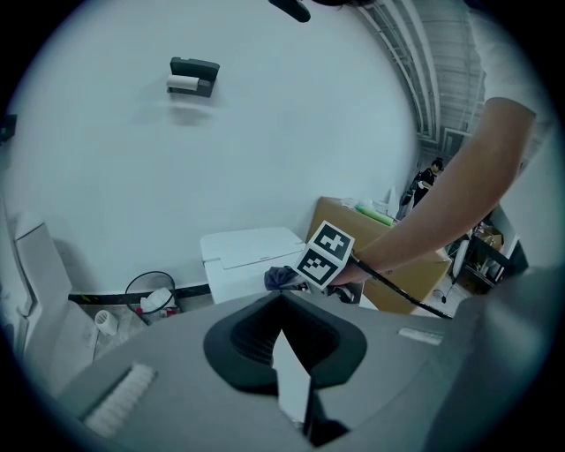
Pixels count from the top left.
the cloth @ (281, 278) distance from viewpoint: 30 cm.
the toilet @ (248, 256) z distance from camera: 41 cm.
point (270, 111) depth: 48 cm.
